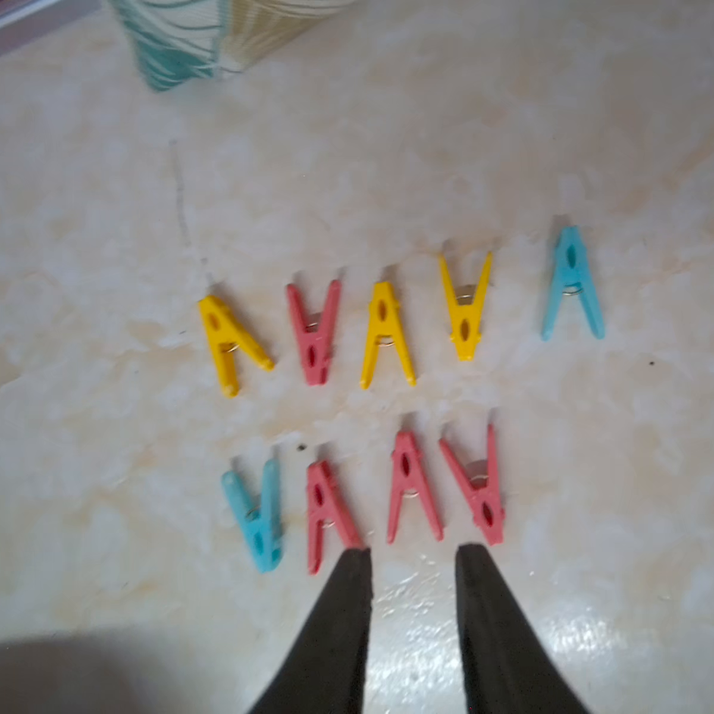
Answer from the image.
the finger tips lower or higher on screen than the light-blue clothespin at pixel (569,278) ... lower
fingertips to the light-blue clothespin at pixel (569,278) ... 82 millimeters right / 27 millimeters up / 138 millimeters forward
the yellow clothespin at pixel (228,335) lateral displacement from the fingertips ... 104 millimeters left
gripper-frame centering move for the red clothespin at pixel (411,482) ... 1 millimeter right / 64 millimeters down
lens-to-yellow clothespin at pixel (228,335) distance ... 230 millimeters
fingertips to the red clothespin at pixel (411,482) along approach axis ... 98 millimeters
